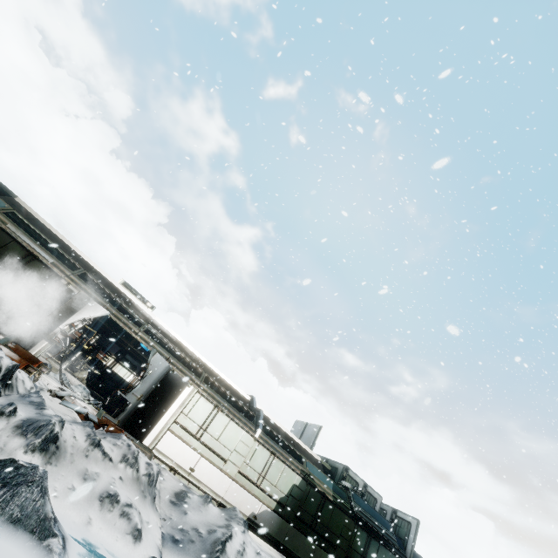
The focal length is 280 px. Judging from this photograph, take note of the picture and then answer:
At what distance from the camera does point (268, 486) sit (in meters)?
12.6

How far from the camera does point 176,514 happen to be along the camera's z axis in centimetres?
826

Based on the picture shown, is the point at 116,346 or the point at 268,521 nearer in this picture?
the point at 268,521

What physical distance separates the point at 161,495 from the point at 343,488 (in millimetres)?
11786

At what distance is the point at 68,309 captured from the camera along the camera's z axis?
10.5 metres

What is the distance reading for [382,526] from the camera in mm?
14820

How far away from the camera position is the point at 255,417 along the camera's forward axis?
14516 mm

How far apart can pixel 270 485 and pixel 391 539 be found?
777 centimetres

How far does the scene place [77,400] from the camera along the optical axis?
942 centimetres

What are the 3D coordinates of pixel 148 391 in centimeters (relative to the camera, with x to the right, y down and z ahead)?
(-527, 453, 1129)

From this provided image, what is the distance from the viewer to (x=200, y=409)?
12.1m

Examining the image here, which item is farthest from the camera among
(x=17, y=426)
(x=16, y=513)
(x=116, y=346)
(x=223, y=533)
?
(x=116, y=346)

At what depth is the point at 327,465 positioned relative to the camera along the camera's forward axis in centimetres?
1778

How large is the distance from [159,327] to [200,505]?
824 centimetres

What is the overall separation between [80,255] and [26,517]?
12.6 m

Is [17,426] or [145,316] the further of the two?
[145,316]

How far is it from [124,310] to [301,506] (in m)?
13.8

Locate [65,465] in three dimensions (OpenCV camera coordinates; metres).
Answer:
(-4.74, 4.14, 6.20)

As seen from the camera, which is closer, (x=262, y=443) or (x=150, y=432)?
(x=150, y=432)

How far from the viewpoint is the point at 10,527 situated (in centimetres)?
411

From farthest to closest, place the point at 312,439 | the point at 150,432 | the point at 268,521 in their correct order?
the point at 312,439, the point at 268,521, the point at 150,432

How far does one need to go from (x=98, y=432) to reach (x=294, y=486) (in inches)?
369

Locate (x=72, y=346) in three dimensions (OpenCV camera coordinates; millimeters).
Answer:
(-11802, 3867, 15969)
